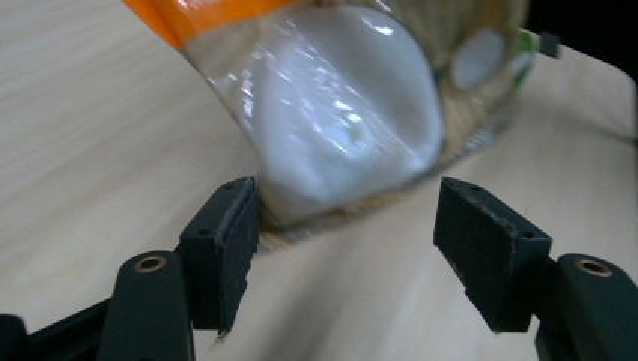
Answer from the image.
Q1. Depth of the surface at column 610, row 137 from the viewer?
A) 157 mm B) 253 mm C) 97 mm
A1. B

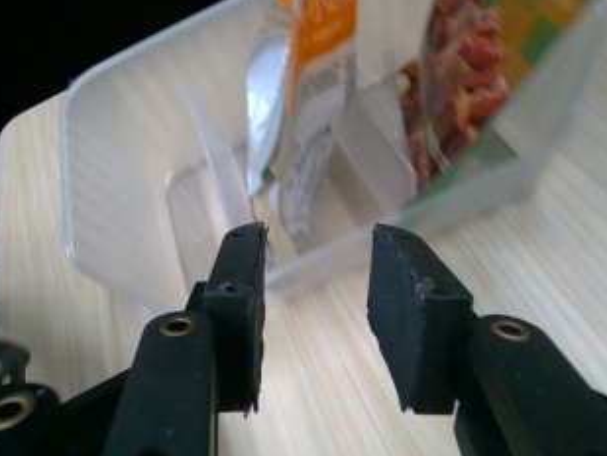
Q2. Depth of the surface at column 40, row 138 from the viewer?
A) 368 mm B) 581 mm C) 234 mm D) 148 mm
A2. A

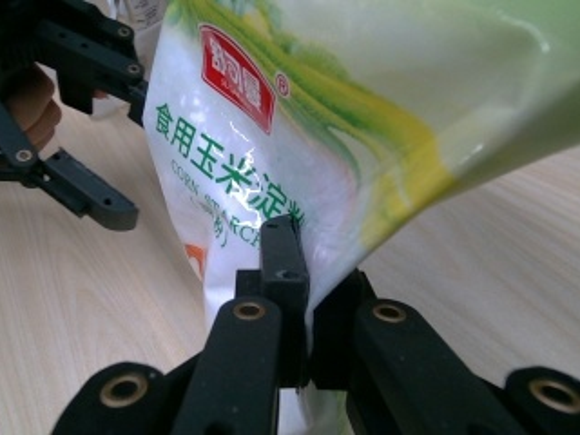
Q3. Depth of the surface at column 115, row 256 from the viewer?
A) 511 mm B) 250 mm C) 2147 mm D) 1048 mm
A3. B

